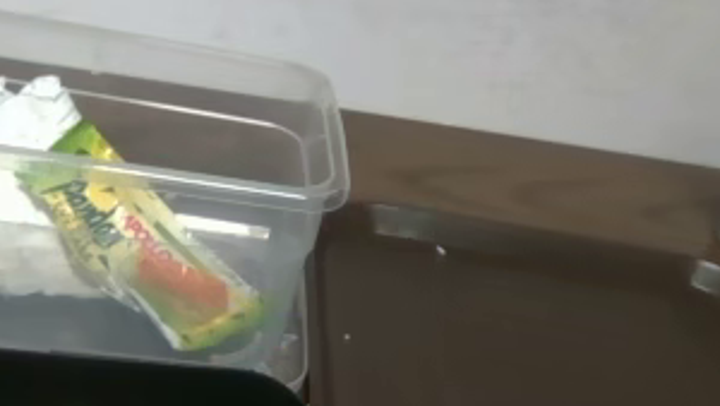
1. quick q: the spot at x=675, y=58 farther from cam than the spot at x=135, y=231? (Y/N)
Y
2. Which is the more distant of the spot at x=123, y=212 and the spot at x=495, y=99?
the spot at x=495, y=99
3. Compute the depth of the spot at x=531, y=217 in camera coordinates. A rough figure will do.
0.55 m
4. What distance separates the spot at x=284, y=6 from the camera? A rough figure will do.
0.59 m
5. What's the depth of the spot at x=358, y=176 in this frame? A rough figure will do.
0.54 m
